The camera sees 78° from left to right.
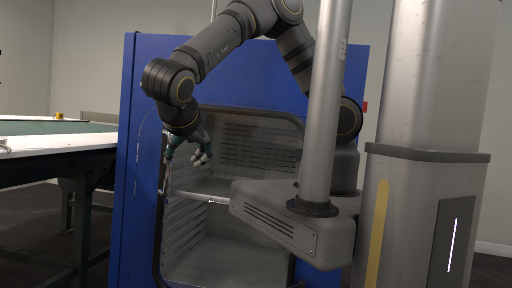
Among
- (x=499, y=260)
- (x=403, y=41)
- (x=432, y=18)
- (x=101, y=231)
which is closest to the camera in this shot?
(x=432, y=18)

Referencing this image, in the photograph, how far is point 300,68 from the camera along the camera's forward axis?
66.3 centimetres

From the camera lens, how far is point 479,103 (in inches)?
20.78

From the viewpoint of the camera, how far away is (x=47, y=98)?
351.2 cm

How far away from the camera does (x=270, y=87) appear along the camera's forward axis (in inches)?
40.84

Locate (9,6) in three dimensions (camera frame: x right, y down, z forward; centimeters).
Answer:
(-231.9, -129.4, 298.4)

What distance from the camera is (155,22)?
3247 mm

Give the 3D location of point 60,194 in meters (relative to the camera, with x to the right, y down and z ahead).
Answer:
(-1.978, 0.511, 3.209)

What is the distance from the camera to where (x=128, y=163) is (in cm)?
115.6

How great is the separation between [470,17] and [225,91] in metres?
0.729

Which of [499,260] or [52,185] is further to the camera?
[52,185]

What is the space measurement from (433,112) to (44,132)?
58.92 inches

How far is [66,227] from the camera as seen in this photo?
90.61 inches

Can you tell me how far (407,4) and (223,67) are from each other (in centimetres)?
68.6

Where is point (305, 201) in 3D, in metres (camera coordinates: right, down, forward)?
(0.080, 0.093, 0.513)

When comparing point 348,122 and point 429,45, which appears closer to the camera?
point 429,45

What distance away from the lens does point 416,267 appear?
45.3cm

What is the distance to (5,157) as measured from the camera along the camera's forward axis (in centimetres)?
76.2

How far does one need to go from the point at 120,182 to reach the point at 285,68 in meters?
0.720

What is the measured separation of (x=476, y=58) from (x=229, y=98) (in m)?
0.715

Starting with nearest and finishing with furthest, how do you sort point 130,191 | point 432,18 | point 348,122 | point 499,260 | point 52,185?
point 432,18, point 348,122, point 130,191, point 499,260, point 52,185

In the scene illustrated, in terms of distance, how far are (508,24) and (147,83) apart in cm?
325.0

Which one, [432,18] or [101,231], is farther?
[101,231]
